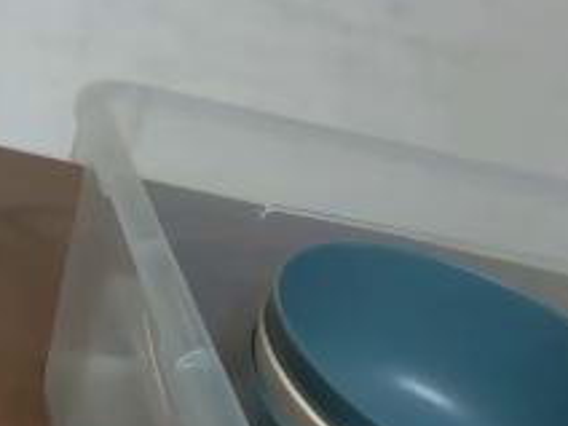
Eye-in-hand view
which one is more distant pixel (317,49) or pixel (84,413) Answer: pixel (317,49)
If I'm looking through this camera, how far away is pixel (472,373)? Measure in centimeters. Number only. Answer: 39.5
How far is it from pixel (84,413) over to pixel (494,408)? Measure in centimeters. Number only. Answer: 17.3
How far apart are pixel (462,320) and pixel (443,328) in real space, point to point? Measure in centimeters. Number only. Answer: 0.8
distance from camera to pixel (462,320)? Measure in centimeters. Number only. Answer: 39.7
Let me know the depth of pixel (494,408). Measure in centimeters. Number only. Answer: 39.0
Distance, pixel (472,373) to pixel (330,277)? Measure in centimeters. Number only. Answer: 8.2
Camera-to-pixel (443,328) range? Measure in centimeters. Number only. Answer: 39.6
